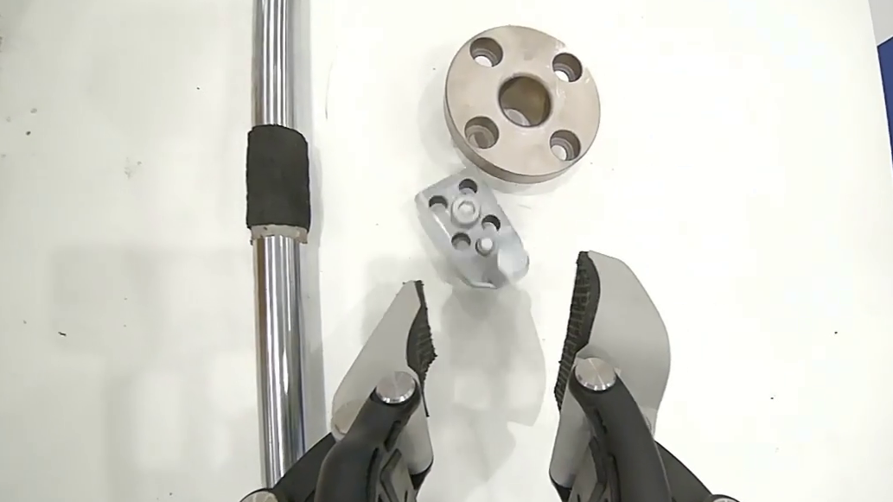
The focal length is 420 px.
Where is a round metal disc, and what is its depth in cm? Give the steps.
Pixel: (522, 106)
Edges: (444, 104), (598, 104)
Size in the image = 598 - 444 = 154 px
Physical size: about 5.7 cm
Depth = focal length * physical size / size in the image = 420 * 5.7 / 154 = 15.5 cm
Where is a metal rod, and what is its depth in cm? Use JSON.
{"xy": [275, 319], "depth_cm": 13.3}
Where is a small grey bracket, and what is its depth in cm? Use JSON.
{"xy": [470, 232], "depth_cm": 15.3}
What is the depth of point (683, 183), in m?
0.182
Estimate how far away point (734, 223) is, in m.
0.185
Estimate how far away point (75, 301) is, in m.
0.132
